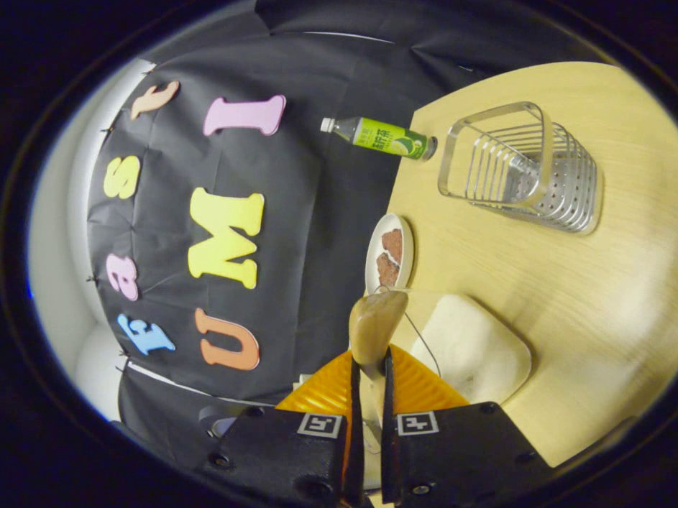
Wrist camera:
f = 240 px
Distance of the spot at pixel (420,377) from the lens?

0.095 metres

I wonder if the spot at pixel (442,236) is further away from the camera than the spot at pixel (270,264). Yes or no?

no

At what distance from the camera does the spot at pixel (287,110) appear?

0.598 metres

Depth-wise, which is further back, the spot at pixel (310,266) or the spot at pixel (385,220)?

the spot at pixel (310,266)

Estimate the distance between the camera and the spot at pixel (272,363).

0.794 metres

